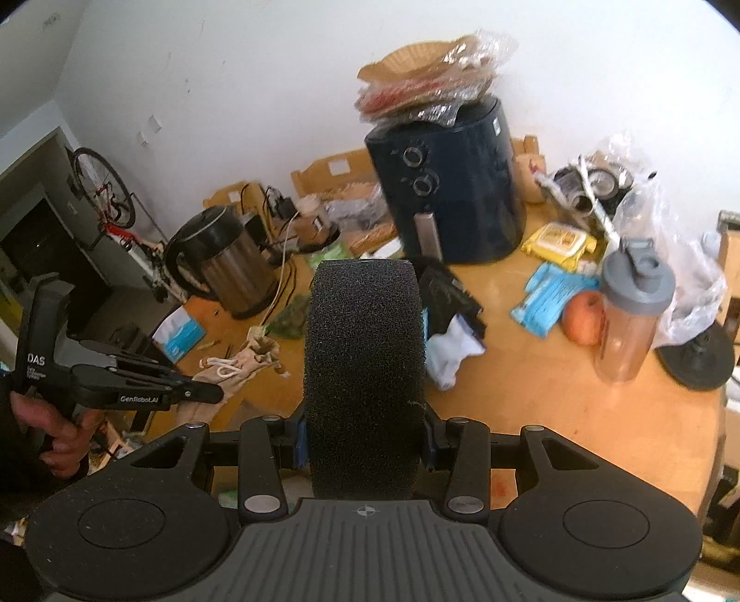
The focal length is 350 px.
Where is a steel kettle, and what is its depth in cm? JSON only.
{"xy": [212, 249], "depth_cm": 71.1}
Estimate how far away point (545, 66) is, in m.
0.55
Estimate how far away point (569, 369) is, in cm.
42.9
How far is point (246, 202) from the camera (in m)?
1.36
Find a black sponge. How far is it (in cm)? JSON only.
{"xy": [363, 377], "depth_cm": 11.0}
